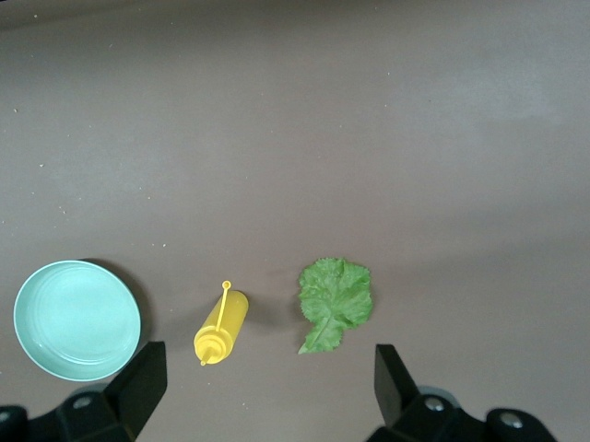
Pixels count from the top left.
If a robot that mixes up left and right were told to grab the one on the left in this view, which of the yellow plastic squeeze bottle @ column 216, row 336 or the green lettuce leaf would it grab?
The green lettuce leaf
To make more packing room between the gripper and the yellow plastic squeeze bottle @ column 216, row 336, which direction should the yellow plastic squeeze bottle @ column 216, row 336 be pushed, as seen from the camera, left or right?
Left
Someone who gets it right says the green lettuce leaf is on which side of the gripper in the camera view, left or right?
Right
